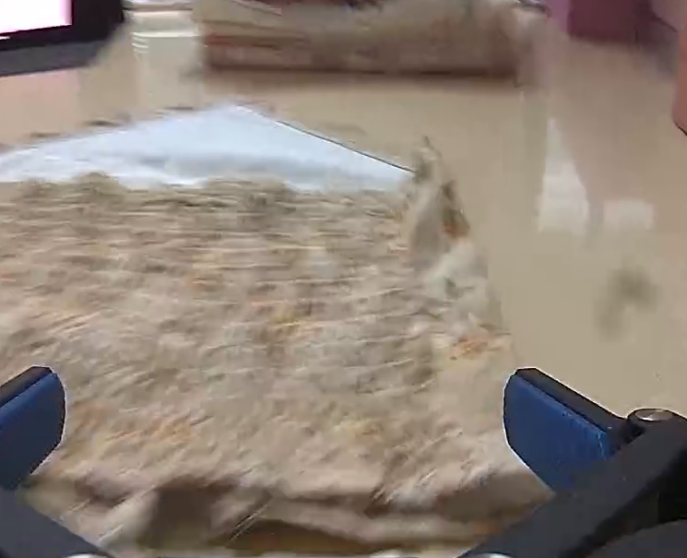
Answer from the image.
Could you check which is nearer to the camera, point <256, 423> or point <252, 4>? Point <256, 423> is in front.
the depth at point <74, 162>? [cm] Estimated at 38.6 cm.
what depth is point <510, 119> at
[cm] It's 44.7 cm away.
